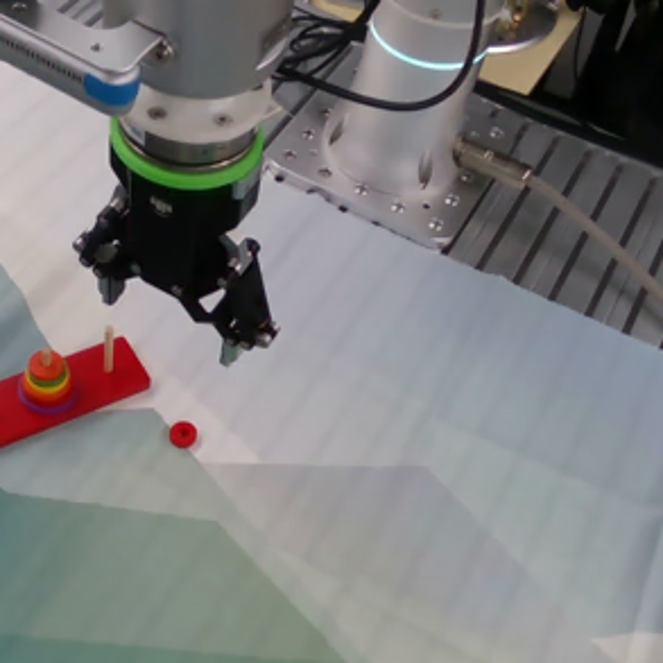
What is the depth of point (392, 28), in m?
1.011
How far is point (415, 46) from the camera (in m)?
1.006
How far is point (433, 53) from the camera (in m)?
1.006
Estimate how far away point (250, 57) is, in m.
0.506
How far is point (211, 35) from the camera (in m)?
0.486
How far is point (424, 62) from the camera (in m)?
1.015
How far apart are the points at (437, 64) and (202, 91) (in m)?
0.567
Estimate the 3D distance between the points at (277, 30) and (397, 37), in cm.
54.5
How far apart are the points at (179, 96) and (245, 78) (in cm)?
3.4
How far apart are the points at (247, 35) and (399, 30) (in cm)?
55.9
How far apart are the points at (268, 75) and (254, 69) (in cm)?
1.5
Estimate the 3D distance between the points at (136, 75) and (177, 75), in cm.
2.4
